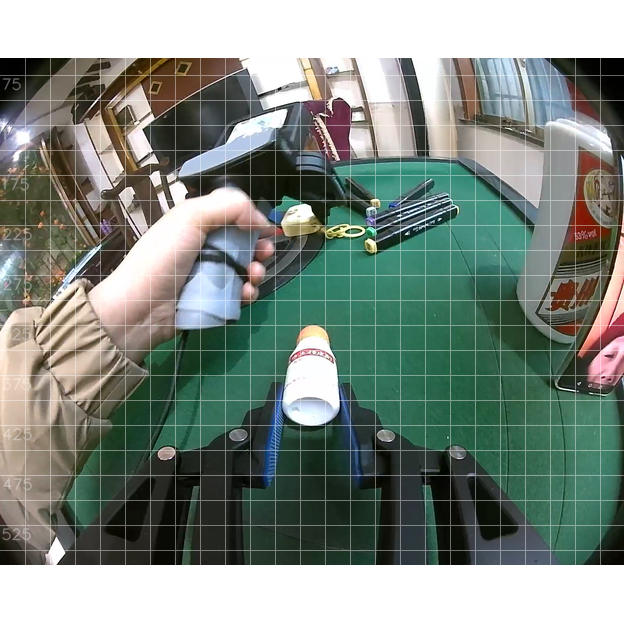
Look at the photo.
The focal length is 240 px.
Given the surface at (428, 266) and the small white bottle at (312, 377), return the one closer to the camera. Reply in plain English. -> From the camera's viewpoint, the closer of the surface at (428, 266) and the small white bottle at (312, 377) is the small white bottle at (312, 377).
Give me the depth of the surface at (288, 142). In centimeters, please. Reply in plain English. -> The distance between the camera and the surface at (288, 142) comes out to 11.8 cm.
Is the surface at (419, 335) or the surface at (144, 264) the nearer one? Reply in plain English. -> From the camera's viewpoint, the closer of the surface at (419, 335) and the surface at (144, 264) is the surface at (144, 264).
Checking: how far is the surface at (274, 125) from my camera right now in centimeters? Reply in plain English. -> Seen from the camera, the surface at (274, 125) lies at a depth of 14.0 cm.
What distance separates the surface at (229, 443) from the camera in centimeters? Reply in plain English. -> The photo places the surface at (229, 443) at a depth of 7.2 cm.
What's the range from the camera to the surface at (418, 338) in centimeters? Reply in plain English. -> The distance between the lens and the surface at (418, 338) is 14.8 cm.
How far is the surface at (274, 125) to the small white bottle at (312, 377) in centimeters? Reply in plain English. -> The surface at (274, 125) and the small white bottle at (312, 377) are 19.0 cm apart.
